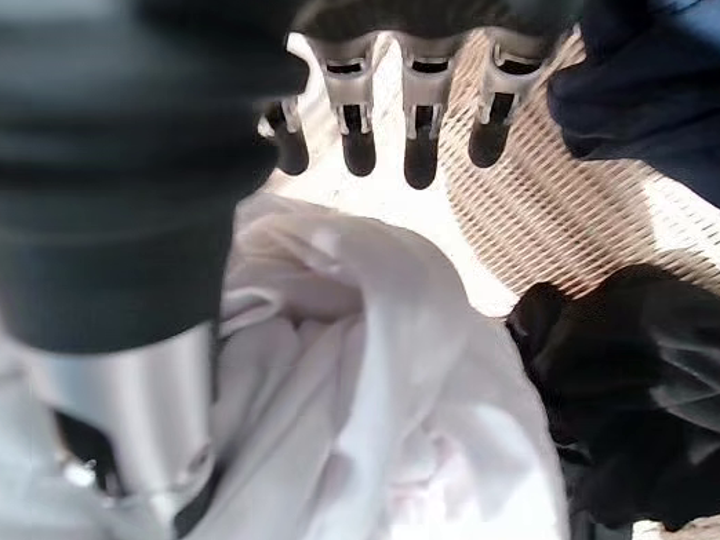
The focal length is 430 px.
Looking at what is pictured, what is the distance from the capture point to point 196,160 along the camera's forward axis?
0.177ft

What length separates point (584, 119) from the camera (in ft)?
0.681

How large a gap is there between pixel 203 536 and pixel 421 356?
6.7 cm

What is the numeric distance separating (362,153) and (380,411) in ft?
0.290

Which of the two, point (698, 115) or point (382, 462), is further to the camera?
point (698, 115)

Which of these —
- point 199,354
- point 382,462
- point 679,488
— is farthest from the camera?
point 679,488

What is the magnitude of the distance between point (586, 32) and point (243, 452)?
0.214m

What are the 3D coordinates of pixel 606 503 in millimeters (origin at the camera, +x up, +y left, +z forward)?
(-140, -147, 257)

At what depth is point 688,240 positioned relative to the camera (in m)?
0.261

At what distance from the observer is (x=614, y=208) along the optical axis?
0.279 metres

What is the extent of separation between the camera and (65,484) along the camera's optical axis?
0.091 metres

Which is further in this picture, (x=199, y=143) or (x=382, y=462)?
(x=382, y=462)

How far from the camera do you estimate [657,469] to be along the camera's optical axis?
0.812 ft

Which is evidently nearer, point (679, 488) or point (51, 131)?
point (51, 131)

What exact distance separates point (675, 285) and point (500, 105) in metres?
0.193

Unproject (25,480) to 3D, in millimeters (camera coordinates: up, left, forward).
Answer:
(-45, 72, 93)

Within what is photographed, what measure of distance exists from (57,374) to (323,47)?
0.073m

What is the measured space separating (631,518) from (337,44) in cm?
30.7

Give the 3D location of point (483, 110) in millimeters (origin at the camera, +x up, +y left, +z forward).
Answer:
(46, -36, 126)

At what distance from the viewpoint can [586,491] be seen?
26.4cm

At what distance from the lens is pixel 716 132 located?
0.577 feet

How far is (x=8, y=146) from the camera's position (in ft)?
0.154

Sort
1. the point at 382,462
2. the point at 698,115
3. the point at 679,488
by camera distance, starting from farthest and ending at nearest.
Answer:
the point at 679,488 → the point at 698,115 → the point at 382,462
